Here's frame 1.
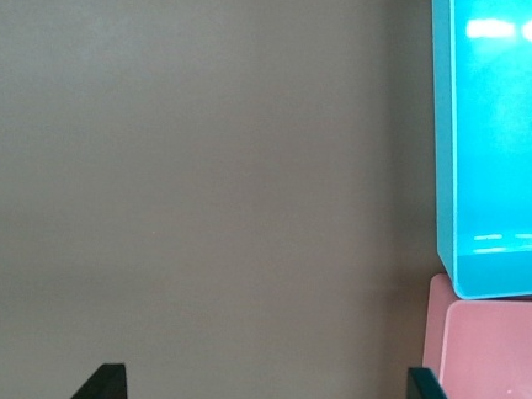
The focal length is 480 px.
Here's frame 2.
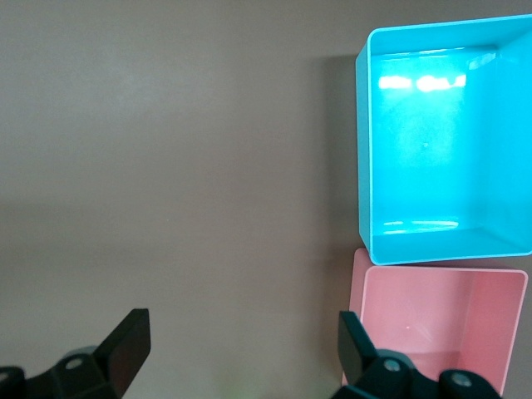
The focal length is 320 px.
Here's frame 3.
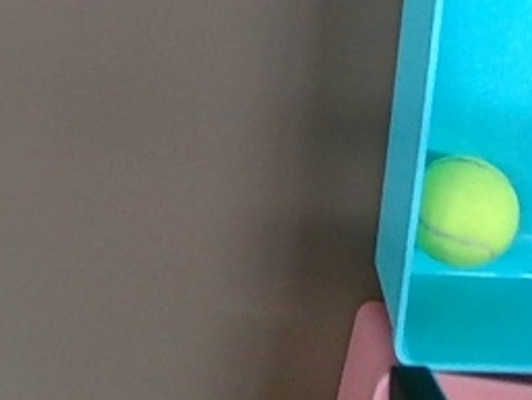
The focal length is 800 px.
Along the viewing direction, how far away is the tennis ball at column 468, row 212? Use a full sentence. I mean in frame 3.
The depth at the tennis ball at column 468, row 212 is 453 millimeters.
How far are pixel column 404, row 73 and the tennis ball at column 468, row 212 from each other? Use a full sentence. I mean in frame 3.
distance from pixel column 404, row 73 to the tennis ball at column 468, row 212 is roughly 84 millimeters
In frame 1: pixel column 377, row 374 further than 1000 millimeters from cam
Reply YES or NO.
NO
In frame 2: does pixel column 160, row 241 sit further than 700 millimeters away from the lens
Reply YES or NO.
NO
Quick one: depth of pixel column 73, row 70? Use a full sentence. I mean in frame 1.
Relative to the camera, pixel column 73, row 70 sits at a depth of 481 millimeters.
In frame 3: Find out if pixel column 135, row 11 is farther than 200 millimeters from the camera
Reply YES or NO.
YES
